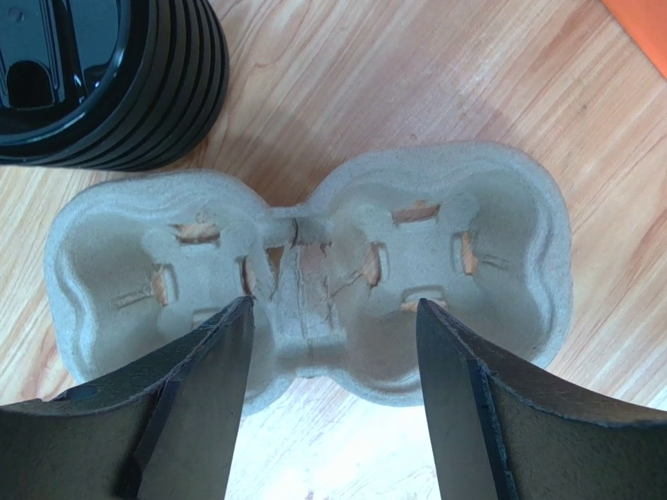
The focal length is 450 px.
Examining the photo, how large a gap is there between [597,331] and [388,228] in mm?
123

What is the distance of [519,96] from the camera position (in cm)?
20.5

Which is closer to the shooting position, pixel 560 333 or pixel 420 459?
pixel 560 333

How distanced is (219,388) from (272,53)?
0.522 feet

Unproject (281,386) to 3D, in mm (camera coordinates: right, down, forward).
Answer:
(-20, 52, 172)

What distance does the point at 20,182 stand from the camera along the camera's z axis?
223 mm

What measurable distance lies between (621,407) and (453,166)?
0.118 m

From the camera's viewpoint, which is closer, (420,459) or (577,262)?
(577,262)

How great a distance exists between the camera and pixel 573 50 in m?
0.200

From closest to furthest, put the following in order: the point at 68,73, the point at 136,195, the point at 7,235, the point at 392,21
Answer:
the point at 68,73, the point at 136,195, the point at 392,21, the point at 7,235

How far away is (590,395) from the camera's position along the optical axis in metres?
0.074

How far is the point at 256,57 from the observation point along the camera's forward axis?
0.207m

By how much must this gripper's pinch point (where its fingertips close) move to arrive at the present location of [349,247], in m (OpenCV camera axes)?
(0.006, -0.021, 0.038)

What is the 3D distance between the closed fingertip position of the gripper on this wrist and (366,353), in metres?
0.035

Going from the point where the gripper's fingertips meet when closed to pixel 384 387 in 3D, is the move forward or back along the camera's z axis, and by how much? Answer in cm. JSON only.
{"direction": "forward", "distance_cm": 1.9}

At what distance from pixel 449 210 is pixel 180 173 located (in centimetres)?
10.9

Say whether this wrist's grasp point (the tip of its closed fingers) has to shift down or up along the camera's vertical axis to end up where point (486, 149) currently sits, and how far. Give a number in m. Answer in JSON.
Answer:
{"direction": "up", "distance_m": 0.058}

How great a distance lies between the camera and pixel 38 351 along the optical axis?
0.239 meters

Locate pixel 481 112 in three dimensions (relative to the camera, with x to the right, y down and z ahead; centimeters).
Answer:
(6.8, -6.3, 20.7)

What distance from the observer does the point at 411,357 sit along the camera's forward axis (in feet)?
0.577

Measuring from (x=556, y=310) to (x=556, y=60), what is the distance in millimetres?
114

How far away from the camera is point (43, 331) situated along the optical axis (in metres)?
0.237

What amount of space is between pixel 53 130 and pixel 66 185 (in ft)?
0.337

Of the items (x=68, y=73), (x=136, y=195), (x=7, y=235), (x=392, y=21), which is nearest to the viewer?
(x=68, y=73)

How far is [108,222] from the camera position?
17.1 cm

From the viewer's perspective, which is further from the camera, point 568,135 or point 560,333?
point 568,135

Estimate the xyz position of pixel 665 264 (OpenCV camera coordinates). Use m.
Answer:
(0.161, 0.007, 0.215)
